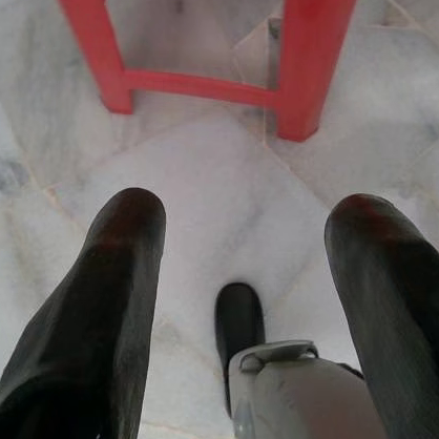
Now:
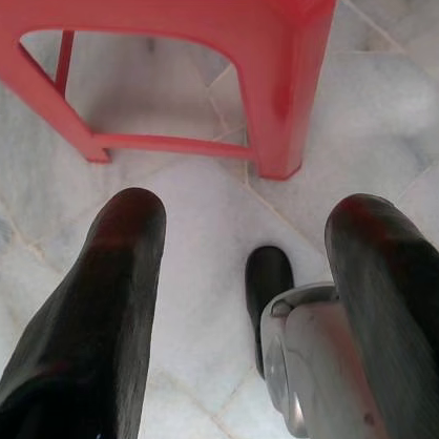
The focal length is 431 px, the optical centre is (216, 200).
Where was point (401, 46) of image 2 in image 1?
[419, 24]
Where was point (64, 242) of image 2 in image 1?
[79, 188]
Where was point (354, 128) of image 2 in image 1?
[370, 97]
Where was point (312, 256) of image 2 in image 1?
[324, 216]
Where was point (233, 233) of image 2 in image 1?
[248, 189]
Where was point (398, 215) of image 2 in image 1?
on the gripper
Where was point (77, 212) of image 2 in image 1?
[94, 160]
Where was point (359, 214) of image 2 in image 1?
on the gripper
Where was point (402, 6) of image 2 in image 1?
out of view
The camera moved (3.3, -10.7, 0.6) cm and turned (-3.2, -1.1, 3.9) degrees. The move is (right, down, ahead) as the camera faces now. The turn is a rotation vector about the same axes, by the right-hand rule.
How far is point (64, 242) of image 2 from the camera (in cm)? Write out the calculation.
In image 1: (79, 188)
Lens distortion: small
With the camera's turn undone = (79, 188) rotated by (3.2, 1.1, -3.9) degrees = (86, 173)
Parallax in y = 173 - 242 = -69 px
Pixels from centre = 173 - 200 = -27 px
Depth = (focal length * move down - pixels from centre * move ahead) / parallax = (431 * (-10.7) - (-27) * 0.6) / (-69) = (-4611.7 - (-16.2)) / (-69) = -4595.5 / (-69) = 66.6 cm
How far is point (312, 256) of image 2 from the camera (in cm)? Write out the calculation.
In image 1: (324, 216)
Lens distortion: small
With the camera's turn undone = (324, 216) rotated by (3.2, 1.1, -3.9) degrees = (333, 184)
Parallax in y = 184 - 256 = -72 px
Pixels from centre = 184 - 200 = -16 px
Depth = (focal length * move down - pixels from centre * move ahead) / parallax = (431 * (-10.7) - (-16) * 0.6) / (-72) = (-4611.7 - (-9.6)) / (-72) = -4602.1 / (-72) = 63.9 cm
